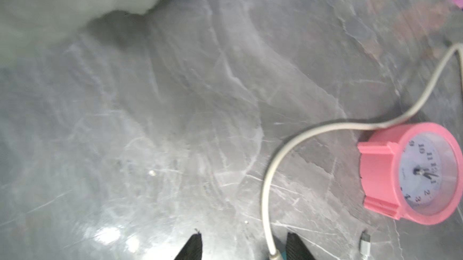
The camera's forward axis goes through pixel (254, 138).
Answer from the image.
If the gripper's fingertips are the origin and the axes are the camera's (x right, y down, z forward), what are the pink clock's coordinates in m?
[0.181, -0.025, 0.099]
